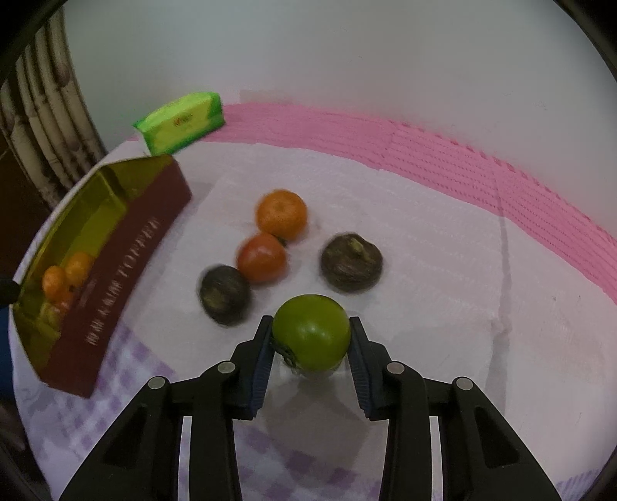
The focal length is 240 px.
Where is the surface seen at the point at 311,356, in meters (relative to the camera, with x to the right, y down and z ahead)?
(0.001, 0.040, 0.094)

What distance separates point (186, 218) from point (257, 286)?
10.8 centimetres

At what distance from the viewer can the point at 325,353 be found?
0.093m

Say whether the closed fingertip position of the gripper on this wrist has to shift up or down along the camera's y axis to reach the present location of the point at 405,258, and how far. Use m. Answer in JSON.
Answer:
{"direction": "up", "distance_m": 0.038}

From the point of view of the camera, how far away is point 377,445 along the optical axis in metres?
0.099

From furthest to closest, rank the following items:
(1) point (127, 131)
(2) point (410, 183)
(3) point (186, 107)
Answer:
(1) point (127, 131), (3) point (186, 107), (2) point (410, 183)

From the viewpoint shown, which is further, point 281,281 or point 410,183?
point 410,183

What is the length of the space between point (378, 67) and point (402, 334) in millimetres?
338

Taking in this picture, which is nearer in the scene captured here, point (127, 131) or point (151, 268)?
point (151, 268)

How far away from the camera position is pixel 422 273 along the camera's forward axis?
159 millimetres

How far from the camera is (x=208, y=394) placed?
6.0cm

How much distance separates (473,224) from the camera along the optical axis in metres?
0.182

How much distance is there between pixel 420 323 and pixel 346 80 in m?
0.342

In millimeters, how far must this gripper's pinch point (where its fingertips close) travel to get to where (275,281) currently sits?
46

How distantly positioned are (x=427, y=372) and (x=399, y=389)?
0.074m

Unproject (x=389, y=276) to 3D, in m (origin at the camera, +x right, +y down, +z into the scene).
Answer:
(0.055, 0.011, 0.159)

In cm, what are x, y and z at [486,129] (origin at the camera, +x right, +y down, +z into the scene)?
(25.4, -18.9, 23.2)

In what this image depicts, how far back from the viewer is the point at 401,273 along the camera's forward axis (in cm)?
16.0

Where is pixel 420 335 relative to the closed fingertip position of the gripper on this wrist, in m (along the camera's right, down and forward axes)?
(0.070, 0.011, 0.005)

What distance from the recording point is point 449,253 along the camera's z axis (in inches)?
6.57

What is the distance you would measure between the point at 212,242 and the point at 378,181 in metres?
0.163

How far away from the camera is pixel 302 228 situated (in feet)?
0.568

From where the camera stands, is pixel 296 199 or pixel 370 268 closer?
pixel 370 268

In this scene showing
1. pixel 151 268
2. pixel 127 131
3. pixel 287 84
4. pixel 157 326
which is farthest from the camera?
pixel 127 131

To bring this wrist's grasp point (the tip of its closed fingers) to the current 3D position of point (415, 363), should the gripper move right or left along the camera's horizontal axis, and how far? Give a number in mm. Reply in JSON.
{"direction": "right", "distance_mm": 63}

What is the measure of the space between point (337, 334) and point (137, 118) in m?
0.850

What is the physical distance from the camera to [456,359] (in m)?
0.122
